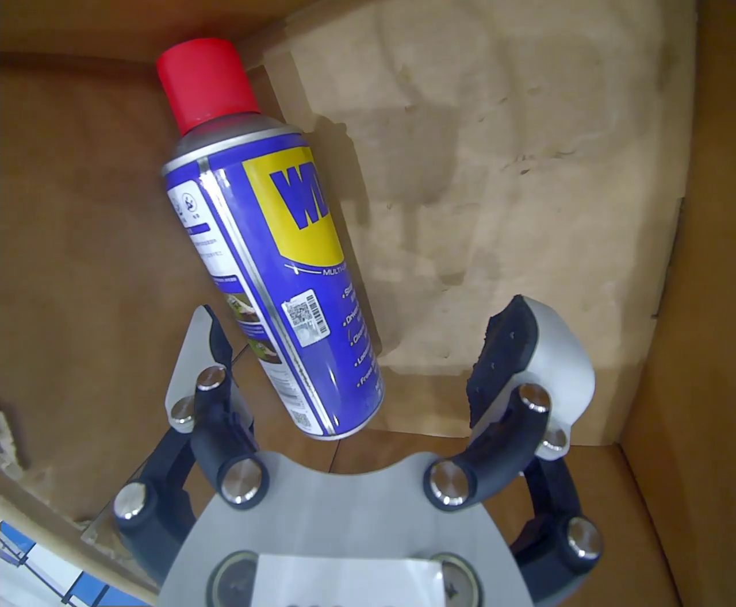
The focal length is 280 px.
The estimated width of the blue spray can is 0.058 m.
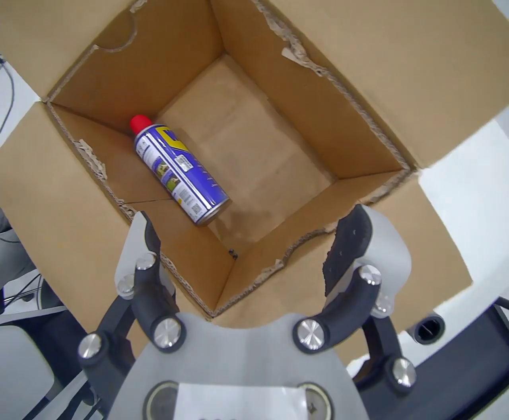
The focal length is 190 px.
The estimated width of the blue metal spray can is 0.060 m.
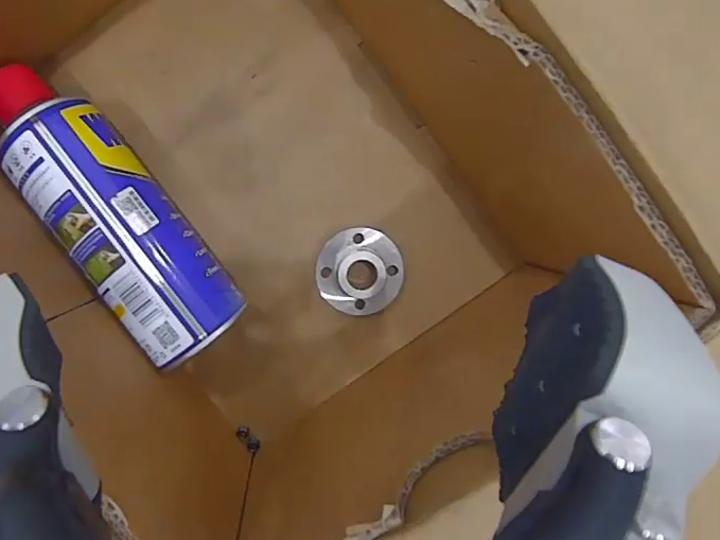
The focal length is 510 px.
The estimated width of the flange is 0.058 m.
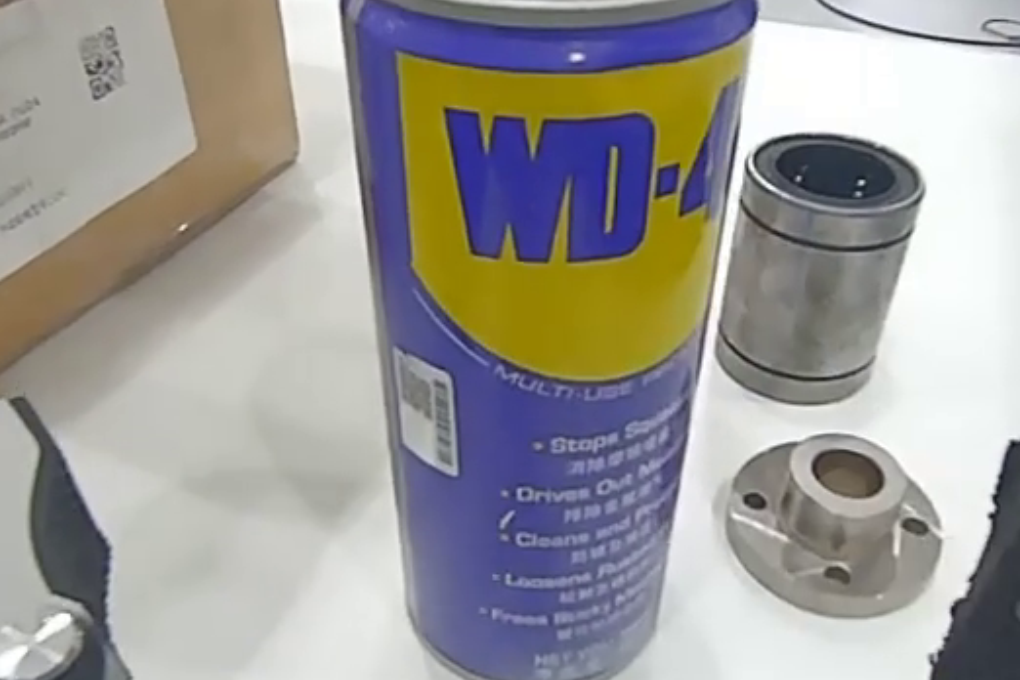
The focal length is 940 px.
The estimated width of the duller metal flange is 0.046 m.
